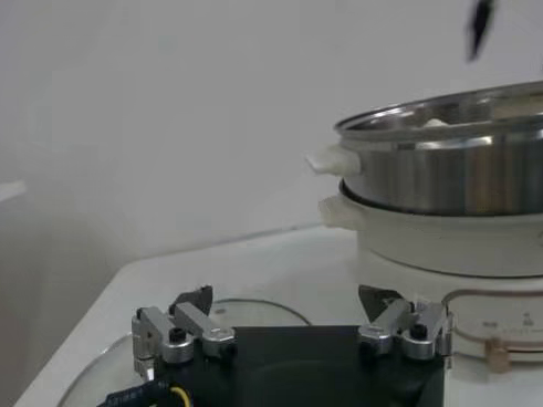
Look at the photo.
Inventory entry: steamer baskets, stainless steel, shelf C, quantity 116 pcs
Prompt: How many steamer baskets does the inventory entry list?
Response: The entry lists 116 pcs of steamer baskets.

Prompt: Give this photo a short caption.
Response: Gripper facing a kitchen steamer

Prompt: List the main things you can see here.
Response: Electric steamer, glass lid, white table, gripper, wall

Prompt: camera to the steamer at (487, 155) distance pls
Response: Close to 269mm.

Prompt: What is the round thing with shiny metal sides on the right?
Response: It is a metal steamer tier.

